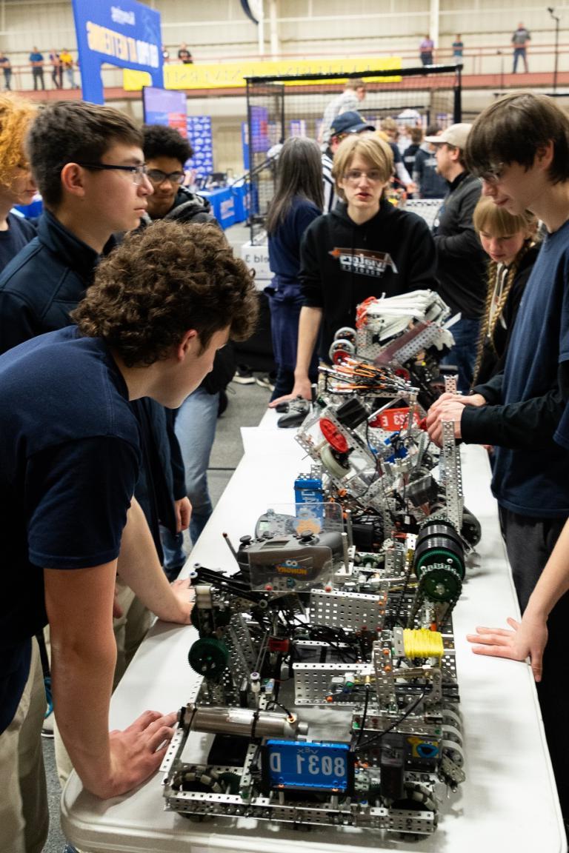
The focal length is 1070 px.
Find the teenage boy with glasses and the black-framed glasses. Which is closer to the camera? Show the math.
Teenage boy with glasses: at (358, 251), depth ≈ 294.7 cm
Black-framed glasses: at (130, 169), depth ≈ 214.0 cm
Depths: 214.0 < 294.7
Closer: black-framed glasses
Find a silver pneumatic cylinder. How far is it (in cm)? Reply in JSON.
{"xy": [244, 722], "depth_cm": 169.1}
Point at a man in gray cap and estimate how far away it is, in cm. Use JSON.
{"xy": [458, 249], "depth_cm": 378.9}
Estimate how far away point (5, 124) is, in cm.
224.8
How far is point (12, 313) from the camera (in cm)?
201.9
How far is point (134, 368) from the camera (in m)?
1.628
